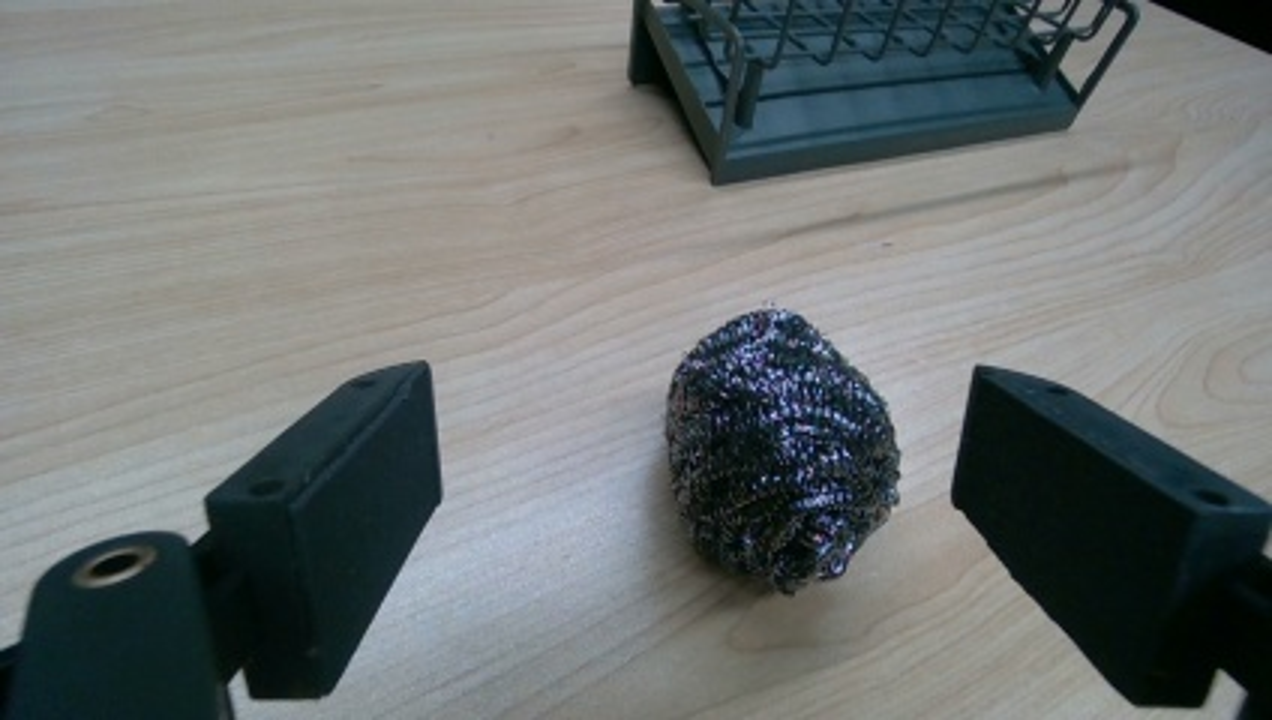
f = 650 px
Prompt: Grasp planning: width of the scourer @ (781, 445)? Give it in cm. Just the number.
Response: 5.7

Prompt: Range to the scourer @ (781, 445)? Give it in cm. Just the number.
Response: 13.3

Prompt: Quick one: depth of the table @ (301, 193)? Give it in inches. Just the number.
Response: 9.6

